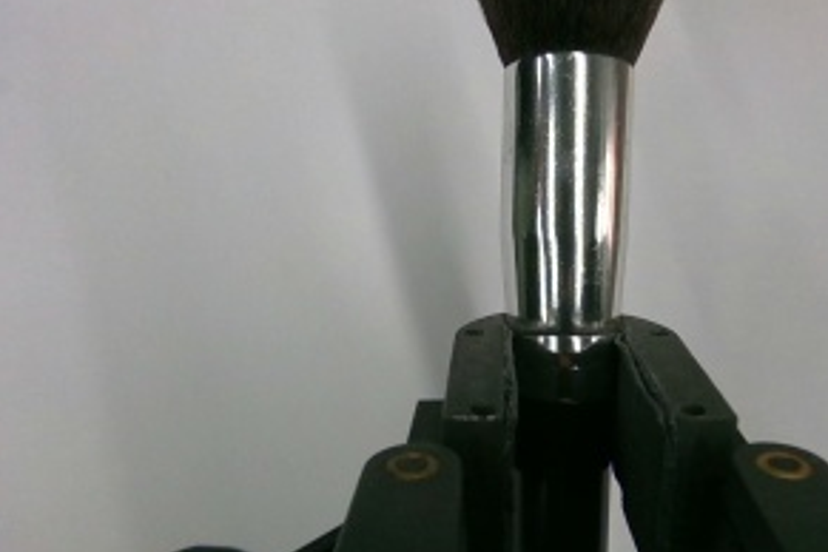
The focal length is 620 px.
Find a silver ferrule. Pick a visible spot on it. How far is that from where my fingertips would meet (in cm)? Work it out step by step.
Where the fingertips would meet: pixel (557, 365), depth ≈ 11.2 cm
Silver ferrule: pixel (564, 86), depth ≈ 8.3 cm
Ahead = object depth - fingertip depth = 8.3 - 11.2 = -2.9 cm
Right of the fingertips ≈ -0.1 cm
Down from the fingertips ≈ -3.9 cm
Total distance = sqrt(ahead^2 + right^2 + down^2) = sqrt((-2.9)^2 + (-0.1)^2 + (-3.9)^2) = 4.9 cm
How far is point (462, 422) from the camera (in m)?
0.07
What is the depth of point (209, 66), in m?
0.18
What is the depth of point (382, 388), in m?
0.17
